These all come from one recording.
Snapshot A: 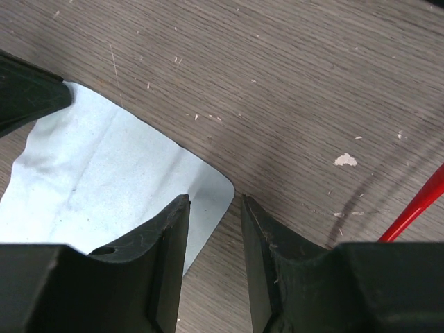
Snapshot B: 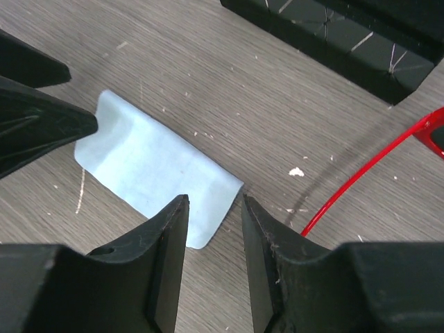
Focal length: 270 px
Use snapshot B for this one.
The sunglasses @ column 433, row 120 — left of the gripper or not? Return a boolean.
false
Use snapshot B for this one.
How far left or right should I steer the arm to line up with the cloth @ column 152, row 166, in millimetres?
left by 50
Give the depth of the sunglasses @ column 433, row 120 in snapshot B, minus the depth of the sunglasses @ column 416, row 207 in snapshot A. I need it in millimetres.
57
